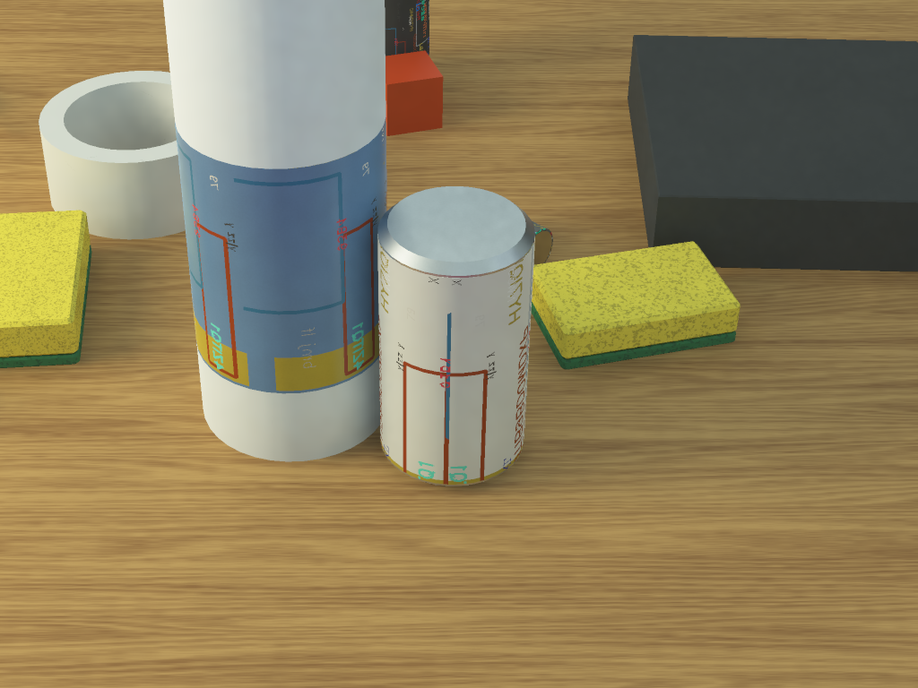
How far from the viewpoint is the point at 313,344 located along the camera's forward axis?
2.336 ft

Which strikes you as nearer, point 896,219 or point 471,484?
point 471,484

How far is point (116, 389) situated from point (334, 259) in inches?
6.29

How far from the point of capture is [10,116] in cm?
99.5

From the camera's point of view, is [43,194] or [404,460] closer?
[404,460]

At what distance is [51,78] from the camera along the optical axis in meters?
1.035

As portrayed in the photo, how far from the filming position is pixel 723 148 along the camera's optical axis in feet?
2.928

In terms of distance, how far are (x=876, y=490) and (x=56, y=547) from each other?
363 millimetres

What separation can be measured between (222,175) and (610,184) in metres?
0.337

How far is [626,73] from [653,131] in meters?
0.158

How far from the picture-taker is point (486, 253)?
670 mm

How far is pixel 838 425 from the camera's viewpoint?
778 millimetres

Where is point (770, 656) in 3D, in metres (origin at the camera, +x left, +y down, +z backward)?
(-0.125, 0.125, -0.662)

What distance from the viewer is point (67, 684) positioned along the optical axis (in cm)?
64.3

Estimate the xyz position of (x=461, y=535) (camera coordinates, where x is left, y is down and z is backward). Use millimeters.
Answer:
(-1, 83, -714)

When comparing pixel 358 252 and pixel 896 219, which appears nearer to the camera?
pixel 358 252

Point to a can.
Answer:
[454, 333]

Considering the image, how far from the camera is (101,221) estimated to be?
88.7cm
